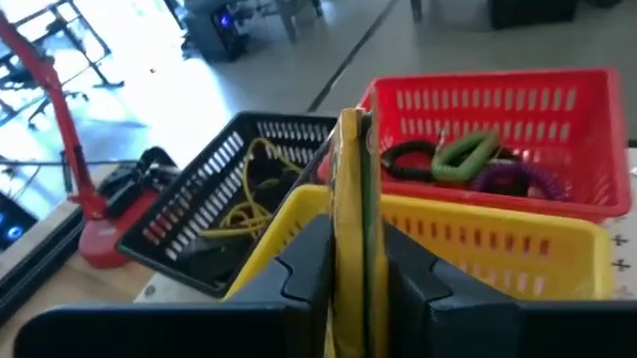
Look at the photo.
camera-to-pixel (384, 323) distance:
8 cm
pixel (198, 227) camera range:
28 cm
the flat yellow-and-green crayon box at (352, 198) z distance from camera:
9 cm
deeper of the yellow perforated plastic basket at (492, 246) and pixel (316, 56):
pixel (316, 56)
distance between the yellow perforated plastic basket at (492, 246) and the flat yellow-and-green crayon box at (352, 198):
11 cm
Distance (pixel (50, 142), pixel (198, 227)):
385 cm
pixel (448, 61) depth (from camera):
219 cm
